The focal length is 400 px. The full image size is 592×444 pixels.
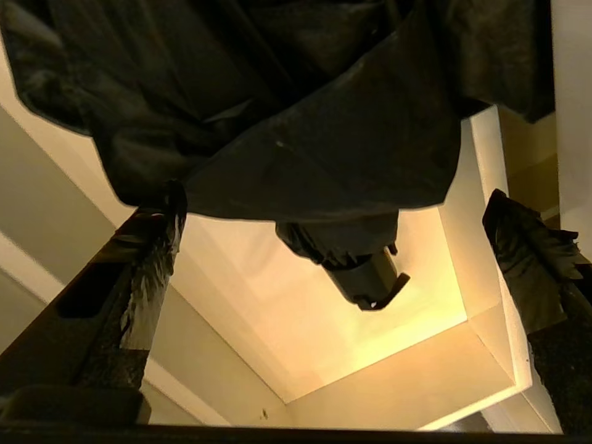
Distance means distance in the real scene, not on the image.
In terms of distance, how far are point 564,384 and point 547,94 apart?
0.077 metres

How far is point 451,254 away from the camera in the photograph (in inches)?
10.98

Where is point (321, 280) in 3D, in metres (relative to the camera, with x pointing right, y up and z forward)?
(0.018, -0.040, 0.272)

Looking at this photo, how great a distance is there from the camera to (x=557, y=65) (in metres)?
0.102

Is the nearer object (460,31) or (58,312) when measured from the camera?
(58,312)

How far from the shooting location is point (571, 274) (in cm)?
8.8

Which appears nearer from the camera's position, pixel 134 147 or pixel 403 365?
pixel 134 147

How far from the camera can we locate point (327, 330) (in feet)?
1.001

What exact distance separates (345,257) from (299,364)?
153 mm

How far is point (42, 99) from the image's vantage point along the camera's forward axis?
138 millimetres

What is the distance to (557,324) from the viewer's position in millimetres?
87

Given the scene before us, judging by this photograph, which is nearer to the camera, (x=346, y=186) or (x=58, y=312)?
(x=58, y=312)

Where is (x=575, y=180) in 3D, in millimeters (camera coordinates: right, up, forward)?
(88, 13, 123)

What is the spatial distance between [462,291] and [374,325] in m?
0.072

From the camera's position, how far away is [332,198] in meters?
0.135

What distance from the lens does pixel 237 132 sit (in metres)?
0.128

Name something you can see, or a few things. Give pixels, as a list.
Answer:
- umbrella (299, 124)

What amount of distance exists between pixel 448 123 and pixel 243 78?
0.064 meters
